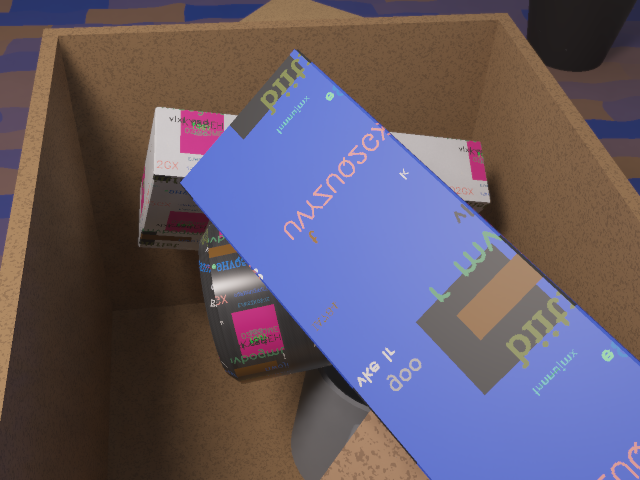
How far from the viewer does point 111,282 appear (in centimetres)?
53.6

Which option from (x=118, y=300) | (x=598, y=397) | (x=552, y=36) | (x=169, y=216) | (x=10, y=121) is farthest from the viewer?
(x=552, y=36)

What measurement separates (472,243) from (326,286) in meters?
0.05

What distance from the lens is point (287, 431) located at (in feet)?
1.61

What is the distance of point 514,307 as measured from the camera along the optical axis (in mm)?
235

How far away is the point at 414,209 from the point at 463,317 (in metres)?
0.04

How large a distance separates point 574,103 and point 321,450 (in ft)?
1.70

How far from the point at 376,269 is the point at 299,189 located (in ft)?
0.14

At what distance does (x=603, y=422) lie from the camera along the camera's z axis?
218mm

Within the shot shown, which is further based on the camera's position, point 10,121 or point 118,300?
point 10,121

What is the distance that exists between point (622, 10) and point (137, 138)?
21.89 inches

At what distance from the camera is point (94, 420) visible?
0.43 meters

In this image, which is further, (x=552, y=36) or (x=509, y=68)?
(x=552, y=36)

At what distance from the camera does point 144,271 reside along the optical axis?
53.4 centimetres

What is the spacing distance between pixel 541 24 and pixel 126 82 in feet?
1.76

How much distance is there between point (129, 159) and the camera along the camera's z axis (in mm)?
469

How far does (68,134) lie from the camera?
1.365 feet

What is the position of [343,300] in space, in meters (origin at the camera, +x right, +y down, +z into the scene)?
(0.008, 0.020, 0.261)

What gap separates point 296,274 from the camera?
27.0cm

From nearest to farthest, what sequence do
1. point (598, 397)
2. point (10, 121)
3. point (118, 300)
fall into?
point (598, 397) < point (118, 300) < point (10, 121)

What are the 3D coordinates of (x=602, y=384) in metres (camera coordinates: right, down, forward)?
(0.080, 0.041, 0.220)

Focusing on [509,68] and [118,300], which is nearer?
[509,68]

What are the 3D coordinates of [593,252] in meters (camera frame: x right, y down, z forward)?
(0.127, 0.006, 0.360)
